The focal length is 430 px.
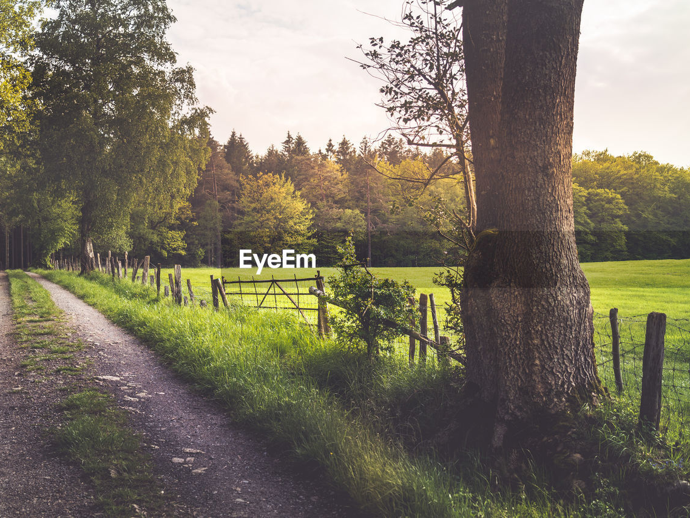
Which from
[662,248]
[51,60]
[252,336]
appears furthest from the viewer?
[662,248]

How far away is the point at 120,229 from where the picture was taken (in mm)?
31729

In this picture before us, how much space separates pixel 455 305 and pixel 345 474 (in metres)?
2.76

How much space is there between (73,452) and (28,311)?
11059 mm

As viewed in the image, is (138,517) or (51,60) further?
(51,60)

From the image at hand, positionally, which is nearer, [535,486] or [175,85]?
[535,486]

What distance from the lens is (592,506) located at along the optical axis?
3449 mm

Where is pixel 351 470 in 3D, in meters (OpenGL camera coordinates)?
(0.05, -1.92, -3.87)

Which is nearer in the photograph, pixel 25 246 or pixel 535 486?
pixel 535 486

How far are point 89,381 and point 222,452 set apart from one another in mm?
3440

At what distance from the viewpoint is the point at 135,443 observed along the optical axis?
4631 millimetres

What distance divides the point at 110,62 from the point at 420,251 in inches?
1565

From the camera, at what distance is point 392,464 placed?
12.7 ft

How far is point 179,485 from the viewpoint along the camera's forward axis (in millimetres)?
3932

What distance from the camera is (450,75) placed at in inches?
233

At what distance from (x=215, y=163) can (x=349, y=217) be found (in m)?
28.7

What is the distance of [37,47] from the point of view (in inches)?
963

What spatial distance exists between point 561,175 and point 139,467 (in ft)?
16.8

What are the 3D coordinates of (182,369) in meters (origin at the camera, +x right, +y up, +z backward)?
(-2.79, -1.90, -7.29)

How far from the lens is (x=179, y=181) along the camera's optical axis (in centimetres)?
2854

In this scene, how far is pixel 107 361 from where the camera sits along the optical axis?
790 centimetres

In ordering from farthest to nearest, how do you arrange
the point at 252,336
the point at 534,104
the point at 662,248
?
the point at 662,248, the point at 252,336, the point at 534,104

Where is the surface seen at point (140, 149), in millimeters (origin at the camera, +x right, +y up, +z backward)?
(-12637, 6783, -26133)
